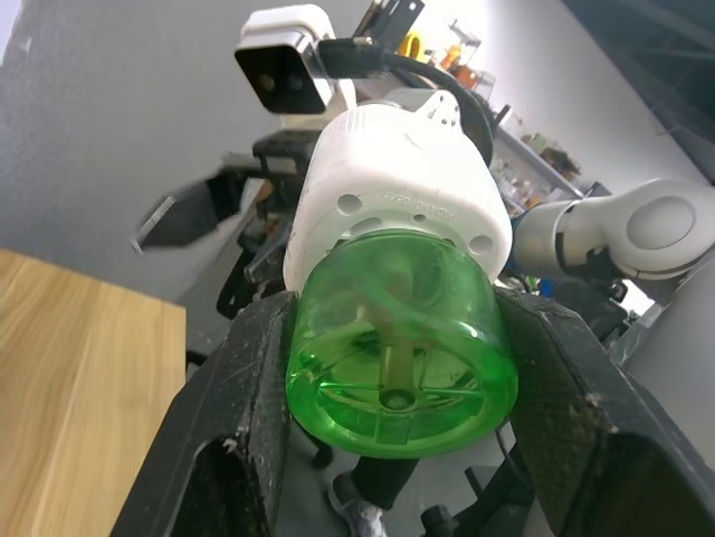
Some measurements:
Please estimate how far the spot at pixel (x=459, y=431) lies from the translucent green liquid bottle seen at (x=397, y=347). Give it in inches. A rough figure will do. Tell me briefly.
~1 inch
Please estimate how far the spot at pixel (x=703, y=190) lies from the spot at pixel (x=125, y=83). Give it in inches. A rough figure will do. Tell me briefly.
~26 inches
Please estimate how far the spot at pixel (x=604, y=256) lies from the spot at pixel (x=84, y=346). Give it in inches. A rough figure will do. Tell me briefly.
~18 inches
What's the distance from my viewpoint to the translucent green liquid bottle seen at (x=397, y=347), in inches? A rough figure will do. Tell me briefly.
Its depth is about 3 inches.
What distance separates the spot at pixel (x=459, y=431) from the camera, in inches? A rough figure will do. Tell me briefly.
4 inches, roughly.
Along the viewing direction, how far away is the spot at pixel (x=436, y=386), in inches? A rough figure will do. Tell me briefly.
The depth is 3 inches.
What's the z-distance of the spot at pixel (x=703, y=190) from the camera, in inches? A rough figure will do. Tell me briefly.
It's roughly 11 inches from the lens.
